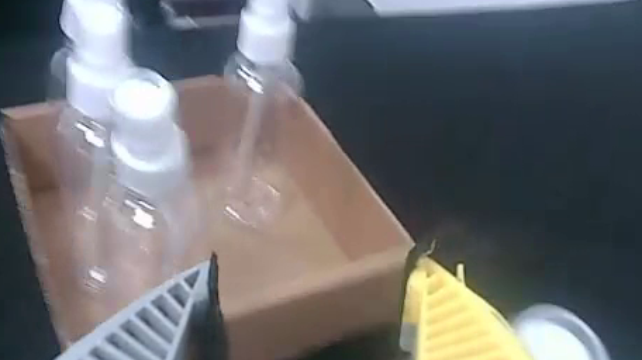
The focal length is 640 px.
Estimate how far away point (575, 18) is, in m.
0.625
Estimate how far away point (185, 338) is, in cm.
10.9
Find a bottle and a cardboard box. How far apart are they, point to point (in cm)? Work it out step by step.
Bottle: pixel (261, 73), depth ≈ 30.0 cm
Cardboard box: pixel (307, 283), depth ≈ 27.5 cm
Gap across the image ≈ 9.6 cm
Depth gap = 30.0 − 27.5 = 2.5 cm
Total distance = √(gap across the image² + depth gap²) = √(9.6² + 2.5²) = 9.9 cm
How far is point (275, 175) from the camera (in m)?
0.386
